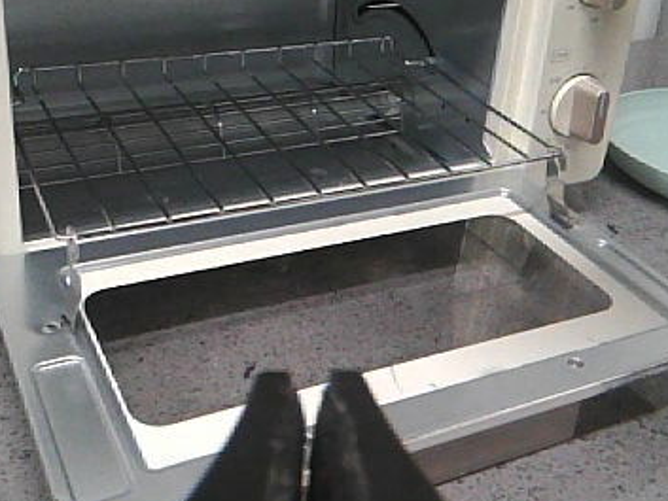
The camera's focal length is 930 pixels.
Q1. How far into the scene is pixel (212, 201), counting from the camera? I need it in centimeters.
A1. 48.7 centimeters.

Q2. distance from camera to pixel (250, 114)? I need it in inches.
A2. 23.4 inches.

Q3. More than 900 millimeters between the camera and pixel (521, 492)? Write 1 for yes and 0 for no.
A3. 0

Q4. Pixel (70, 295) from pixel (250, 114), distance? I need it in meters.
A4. 0.240 meters.

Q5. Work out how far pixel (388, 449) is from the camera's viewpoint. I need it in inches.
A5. 3.7 inches.

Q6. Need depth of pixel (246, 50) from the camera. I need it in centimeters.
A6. 63.6 centimeters.

